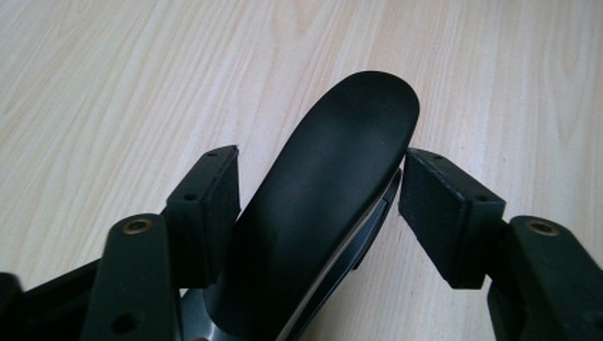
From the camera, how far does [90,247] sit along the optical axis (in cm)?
18.2

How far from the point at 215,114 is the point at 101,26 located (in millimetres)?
133

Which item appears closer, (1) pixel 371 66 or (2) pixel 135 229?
(2) pixel 135 229

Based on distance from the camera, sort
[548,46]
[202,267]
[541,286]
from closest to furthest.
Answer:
[541,286], [202,267], [548,46]

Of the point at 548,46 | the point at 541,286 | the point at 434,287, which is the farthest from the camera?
the point at 548,46

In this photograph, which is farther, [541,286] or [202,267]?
[202,267]

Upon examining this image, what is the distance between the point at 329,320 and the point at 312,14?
209 mm

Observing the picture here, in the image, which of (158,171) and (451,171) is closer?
(451,171)

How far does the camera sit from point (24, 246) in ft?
0.608

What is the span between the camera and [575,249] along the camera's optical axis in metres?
0.064

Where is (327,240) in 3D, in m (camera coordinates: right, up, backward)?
(0.009, -0.023, -0.103)

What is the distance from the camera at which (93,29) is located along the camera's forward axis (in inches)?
9.63

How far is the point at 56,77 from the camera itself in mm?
230

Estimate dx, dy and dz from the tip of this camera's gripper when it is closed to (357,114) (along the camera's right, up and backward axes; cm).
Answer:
(1.1, 2.3, -0.5)

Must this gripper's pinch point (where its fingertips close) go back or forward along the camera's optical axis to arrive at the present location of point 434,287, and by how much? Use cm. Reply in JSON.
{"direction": "forward", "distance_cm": 4.9}

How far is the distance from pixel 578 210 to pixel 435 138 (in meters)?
0.084

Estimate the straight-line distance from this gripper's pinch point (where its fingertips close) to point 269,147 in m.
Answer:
0.092

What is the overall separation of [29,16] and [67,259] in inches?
8.42

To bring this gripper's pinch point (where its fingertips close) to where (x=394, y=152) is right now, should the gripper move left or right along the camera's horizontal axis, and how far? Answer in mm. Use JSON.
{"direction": "right", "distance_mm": 19}

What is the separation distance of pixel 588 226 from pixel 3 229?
341 millimetres

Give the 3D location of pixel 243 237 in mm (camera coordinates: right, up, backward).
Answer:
(-17, -20, -94)

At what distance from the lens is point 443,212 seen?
0.082 metres

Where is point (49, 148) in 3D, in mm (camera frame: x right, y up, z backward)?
(-172, 15, -208)

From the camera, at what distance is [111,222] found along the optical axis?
186 mm

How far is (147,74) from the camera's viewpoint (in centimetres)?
22.4

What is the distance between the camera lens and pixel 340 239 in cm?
10.3

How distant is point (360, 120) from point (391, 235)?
3.29 inches
